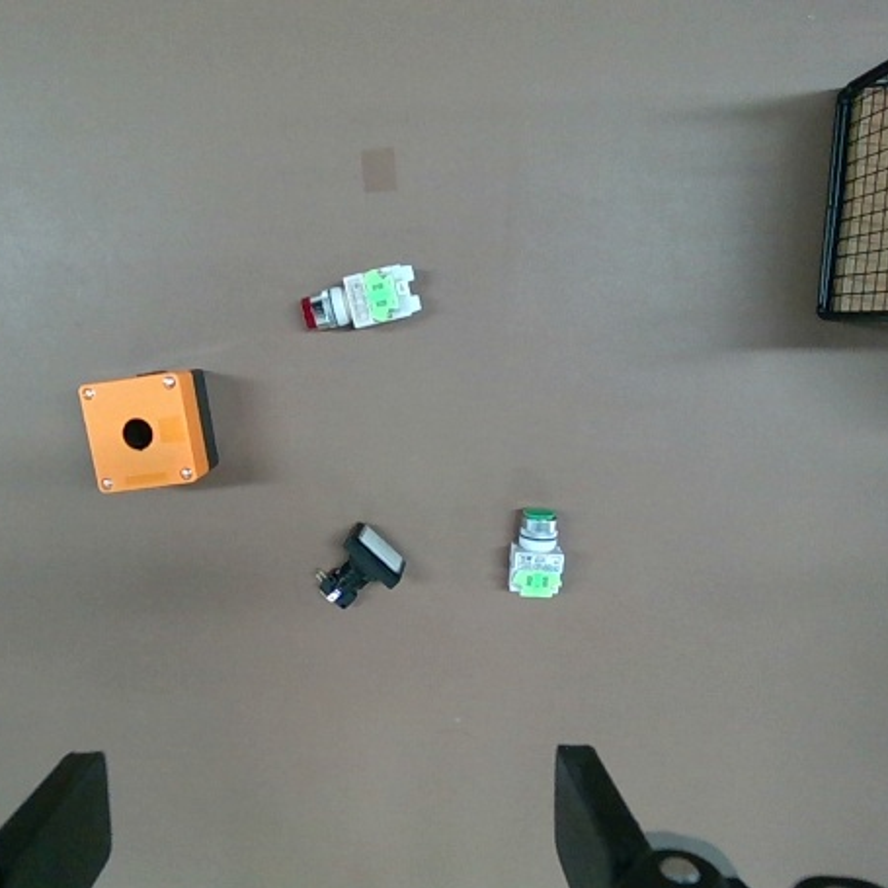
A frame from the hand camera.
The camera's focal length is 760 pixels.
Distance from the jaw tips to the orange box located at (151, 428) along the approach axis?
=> 366 millimetres.
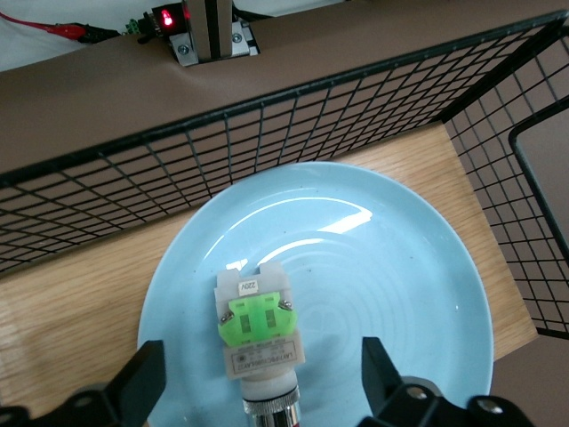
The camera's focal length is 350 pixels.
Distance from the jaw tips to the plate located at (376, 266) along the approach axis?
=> 45 millimetres.
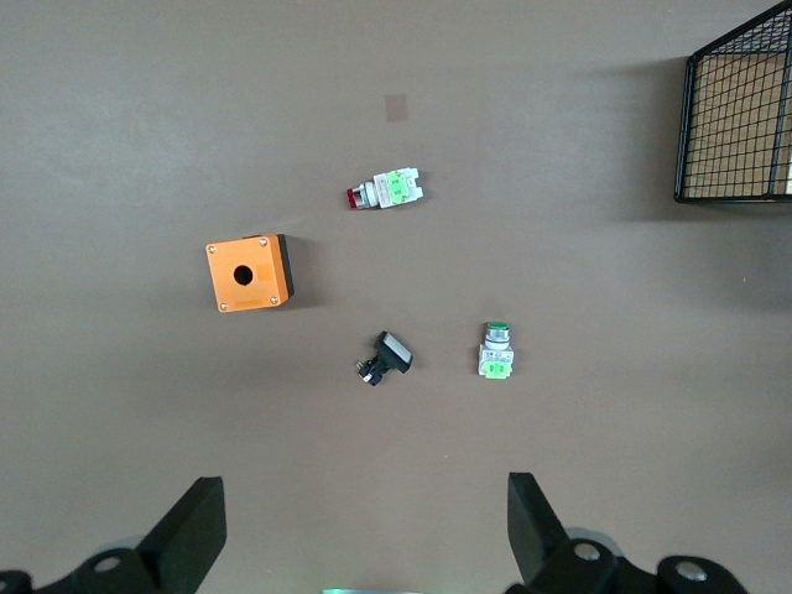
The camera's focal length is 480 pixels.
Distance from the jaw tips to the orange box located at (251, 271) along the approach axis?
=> 366 millimetres.
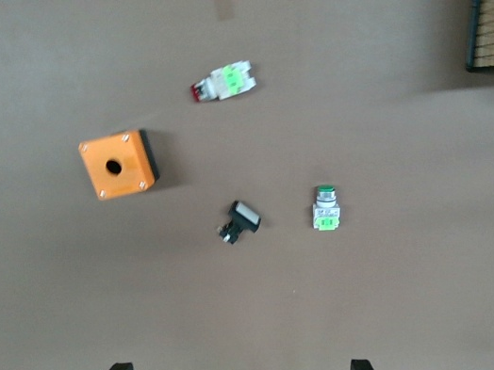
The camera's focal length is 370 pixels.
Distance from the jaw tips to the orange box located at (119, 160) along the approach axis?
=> 329 millimetres.
